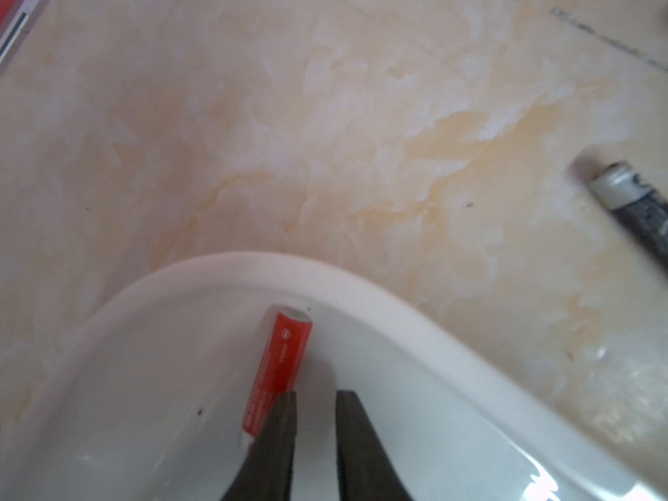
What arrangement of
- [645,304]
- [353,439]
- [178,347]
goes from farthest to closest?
[178,347] → [645,304] → [353,439]

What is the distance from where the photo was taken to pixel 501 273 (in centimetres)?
10.4

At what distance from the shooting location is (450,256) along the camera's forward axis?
10.7cm

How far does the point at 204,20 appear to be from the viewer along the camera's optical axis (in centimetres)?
12.7

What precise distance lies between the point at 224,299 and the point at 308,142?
0.239ft

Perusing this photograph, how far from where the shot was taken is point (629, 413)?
97mm

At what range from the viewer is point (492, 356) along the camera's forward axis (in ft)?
0.339

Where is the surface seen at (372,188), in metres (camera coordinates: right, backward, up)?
(0.015, -0.112, 0.023)

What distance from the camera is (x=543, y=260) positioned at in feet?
0.336

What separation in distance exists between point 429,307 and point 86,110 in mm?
188

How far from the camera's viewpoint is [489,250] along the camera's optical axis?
105 millimetres

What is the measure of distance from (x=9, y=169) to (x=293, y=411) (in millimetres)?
198

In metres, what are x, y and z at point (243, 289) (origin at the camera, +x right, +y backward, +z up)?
(-0.039, -0.118, -0.016)

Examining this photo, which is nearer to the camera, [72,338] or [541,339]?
[541,339]

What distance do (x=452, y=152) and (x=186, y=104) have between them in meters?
0.118

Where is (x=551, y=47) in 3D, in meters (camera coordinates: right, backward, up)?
(0.076, -0.105, 0.067)

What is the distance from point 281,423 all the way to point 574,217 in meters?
0.113

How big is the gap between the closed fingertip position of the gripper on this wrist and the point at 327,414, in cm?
1.7

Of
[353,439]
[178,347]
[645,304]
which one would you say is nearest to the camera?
[353,439]

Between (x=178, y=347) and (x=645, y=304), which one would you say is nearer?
(x=645, y=304)

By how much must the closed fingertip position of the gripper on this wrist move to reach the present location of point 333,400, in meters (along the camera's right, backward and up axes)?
(0.007, -0.014, -0.005)

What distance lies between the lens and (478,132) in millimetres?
107

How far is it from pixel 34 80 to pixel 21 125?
24mm

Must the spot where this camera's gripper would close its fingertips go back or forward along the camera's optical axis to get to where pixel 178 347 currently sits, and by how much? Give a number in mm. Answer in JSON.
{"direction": "forward", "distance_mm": 26}

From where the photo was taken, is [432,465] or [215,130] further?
[215,130]

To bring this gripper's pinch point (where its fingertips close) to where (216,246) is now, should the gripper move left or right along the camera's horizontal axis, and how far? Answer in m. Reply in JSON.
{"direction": "left", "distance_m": 0.045}

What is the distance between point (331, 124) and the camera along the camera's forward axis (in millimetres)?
116
